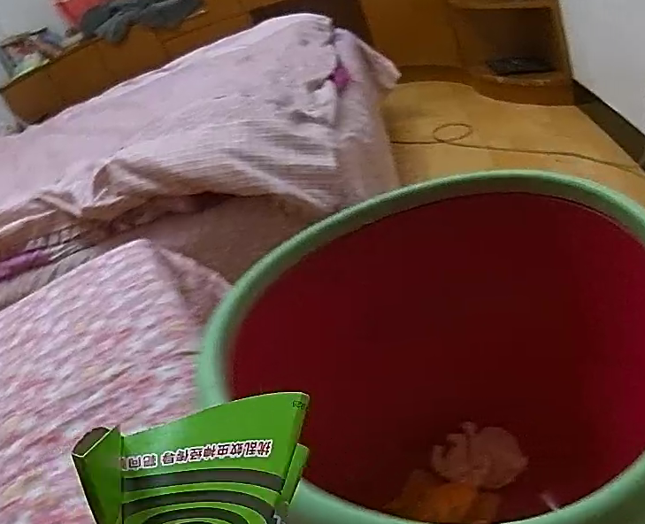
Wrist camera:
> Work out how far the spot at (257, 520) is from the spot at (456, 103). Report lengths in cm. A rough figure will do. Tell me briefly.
Somewhere around 254 cm.
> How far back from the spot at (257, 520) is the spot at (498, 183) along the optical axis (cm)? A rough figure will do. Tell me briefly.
Something like 22 cm.
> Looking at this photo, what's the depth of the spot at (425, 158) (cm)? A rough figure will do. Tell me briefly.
193 cm from the camera.
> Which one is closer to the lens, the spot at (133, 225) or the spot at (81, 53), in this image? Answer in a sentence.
I'd say the spot at (133, 225).
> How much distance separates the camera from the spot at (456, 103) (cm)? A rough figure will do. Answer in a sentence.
I'd estimate 242 cm.
